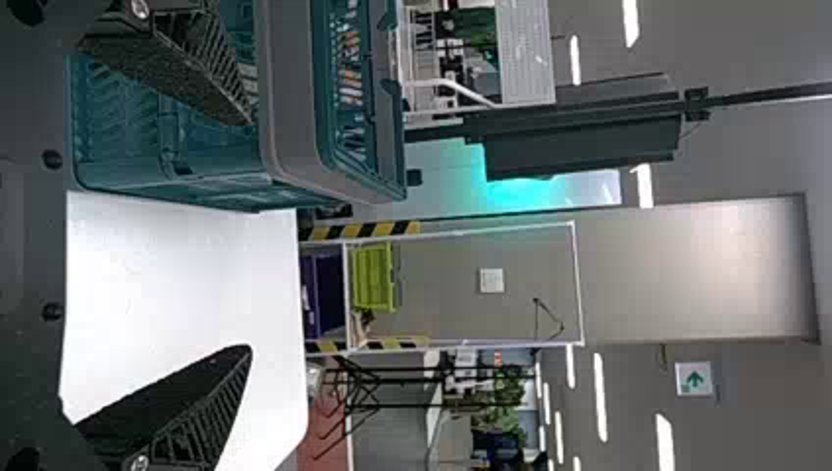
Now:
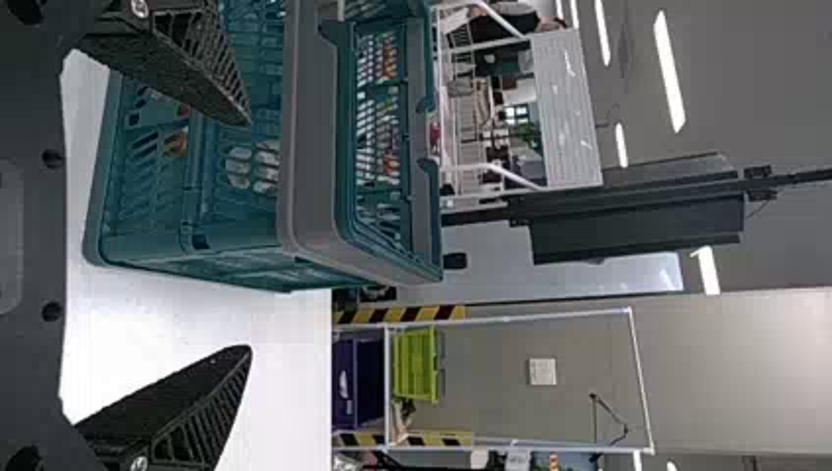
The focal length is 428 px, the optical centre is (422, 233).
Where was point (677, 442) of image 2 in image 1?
[605, 336]
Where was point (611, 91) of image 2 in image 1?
out of view
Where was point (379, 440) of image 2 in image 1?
[341, 346]
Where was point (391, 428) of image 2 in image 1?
[352, 335]
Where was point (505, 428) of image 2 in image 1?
[456, 331]
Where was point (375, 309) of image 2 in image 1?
[332, 225]
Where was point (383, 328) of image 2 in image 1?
[341, 244]
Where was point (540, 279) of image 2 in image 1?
[492, 195]
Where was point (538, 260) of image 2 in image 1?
[491, 176]
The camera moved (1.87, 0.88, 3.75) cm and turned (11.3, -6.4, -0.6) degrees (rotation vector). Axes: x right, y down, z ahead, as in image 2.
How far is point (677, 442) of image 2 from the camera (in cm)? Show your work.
Same point in image 1: (605, 336)
Lens distortion: small
Corrected for the turn = (605, 336) rotated by (-11.3, 6.4, 0.6) degrees = (680, 443)
Shift in x = 680 - 677 = 3 px, too small to triangulate
Depth by eye ~ 190.4 cm
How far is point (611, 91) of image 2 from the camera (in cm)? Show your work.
Same point in image 1: out of view, so can't triangulate
Depth by eye ~ 596.6 cm
